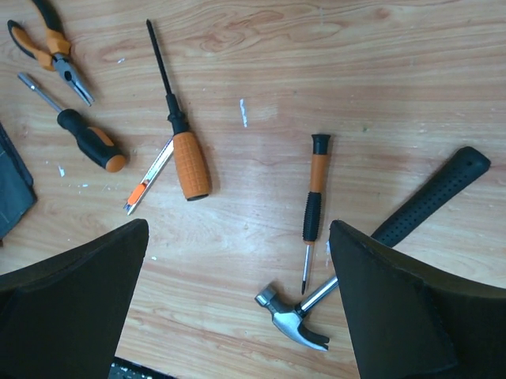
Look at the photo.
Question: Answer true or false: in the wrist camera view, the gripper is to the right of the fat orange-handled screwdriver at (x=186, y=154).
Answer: true

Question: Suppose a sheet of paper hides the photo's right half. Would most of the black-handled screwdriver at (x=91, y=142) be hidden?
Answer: no

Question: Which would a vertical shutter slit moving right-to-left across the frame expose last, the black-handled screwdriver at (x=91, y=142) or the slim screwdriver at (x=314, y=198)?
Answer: the black-handled screwdriver

